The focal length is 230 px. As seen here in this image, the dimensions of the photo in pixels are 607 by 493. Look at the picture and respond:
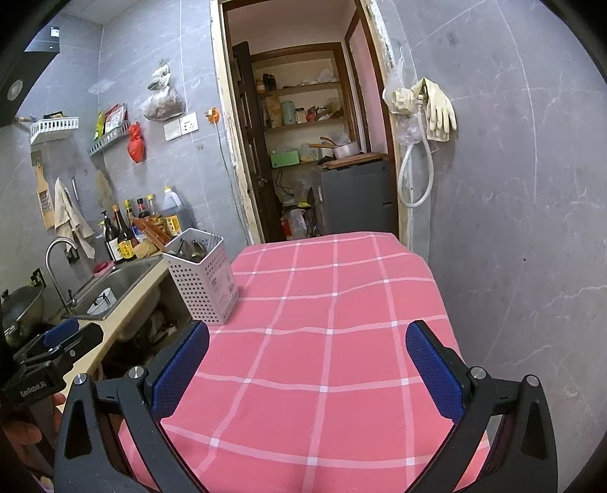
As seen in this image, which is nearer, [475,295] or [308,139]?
[475,295]

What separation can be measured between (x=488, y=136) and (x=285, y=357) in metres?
0.756

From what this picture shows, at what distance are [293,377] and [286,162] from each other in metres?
1.929

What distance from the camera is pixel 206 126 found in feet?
2.672

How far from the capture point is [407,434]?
17.6cm

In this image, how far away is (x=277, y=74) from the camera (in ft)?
5.632

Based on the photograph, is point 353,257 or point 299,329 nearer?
point 299,329

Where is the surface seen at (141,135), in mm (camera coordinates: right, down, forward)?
(-765, -569, 794)

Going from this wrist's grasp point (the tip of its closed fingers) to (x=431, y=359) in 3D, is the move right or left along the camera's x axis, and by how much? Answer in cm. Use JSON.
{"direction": "right", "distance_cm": 5.2}

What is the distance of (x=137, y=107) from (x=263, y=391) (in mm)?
1247

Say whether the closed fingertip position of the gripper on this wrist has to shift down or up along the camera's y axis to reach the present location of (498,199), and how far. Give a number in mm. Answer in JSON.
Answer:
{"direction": "up", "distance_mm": 200}

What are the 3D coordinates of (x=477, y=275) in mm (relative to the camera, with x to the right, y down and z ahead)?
(610, 67, 656)

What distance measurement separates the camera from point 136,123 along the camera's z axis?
0.763 m

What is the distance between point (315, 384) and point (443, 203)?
2.877 feet

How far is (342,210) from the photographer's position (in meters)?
1.347

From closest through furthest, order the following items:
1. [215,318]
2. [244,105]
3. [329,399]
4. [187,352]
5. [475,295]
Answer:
[187,352] → [329,399] → [215,318] → [475,295] → [244,105]

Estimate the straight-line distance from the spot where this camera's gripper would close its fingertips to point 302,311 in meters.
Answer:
0.291

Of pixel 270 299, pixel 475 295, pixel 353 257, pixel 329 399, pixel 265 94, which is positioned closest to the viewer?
pixel 329 399

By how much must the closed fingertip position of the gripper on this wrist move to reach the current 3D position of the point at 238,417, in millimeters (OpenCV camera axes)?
(-78, 152, 89)

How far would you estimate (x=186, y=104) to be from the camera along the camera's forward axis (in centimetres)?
75.9

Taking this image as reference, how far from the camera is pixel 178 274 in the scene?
0.368 m

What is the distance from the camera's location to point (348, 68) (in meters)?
1.556

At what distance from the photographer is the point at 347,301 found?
406mm

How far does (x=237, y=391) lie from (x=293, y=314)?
181 mm

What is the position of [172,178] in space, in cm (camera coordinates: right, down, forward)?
(-60.0, -35.3, 90.1)

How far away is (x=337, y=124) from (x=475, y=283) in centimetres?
189.2

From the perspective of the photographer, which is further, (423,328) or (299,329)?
(299,329)
